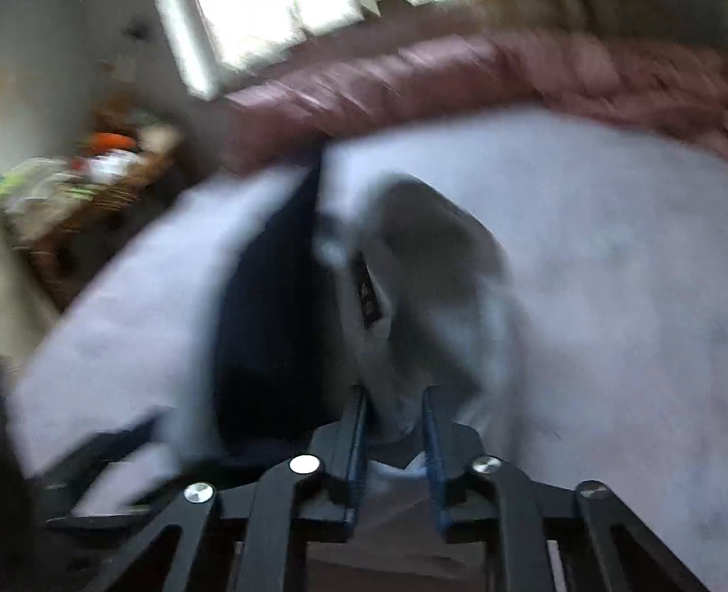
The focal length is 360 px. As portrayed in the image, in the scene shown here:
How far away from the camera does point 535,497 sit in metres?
0.060

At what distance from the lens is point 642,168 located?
0.378 m

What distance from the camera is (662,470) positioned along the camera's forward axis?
12.2cm

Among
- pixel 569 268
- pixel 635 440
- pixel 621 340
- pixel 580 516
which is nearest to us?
pixel 580 516

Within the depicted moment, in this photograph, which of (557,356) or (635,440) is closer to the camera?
(635,440)

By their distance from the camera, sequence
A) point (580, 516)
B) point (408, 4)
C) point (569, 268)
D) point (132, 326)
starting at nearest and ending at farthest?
point (580, 516) → point (569, 268) → point (132, 326) → point (408, 4)

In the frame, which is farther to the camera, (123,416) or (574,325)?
(123,416)

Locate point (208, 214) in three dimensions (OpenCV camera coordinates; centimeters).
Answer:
(-39.8, -20.6, 83.2)

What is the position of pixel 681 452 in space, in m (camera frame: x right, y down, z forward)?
(0.173, 0.086, 0.123)

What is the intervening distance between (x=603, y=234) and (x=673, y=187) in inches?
7.17

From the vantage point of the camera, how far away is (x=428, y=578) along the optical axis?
0.131 m

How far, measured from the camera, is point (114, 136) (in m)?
1.218

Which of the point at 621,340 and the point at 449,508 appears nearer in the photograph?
the point at 449,508

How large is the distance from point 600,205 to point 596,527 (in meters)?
0.397

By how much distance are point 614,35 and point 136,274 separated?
4.713ft

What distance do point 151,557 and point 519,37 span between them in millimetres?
1088

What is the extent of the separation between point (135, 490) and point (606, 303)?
0.410m

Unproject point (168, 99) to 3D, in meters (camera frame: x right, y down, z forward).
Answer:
(-0.951, -0.929, 1.326)

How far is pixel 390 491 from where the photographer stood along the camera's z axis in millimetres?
96

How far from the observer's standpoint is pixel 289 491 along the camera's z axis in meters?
0.068

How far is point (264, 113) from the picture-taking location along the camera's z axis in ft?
3.011

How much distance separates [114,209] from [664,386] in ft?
5.212

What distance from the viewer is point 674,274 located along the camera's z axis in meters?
0.222
